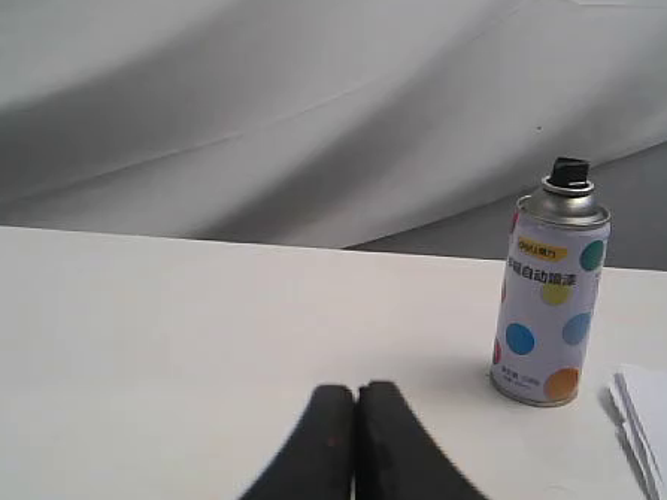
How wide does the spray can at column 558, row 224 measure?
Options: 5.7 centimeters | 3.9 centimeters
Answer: 5.7 centimeters
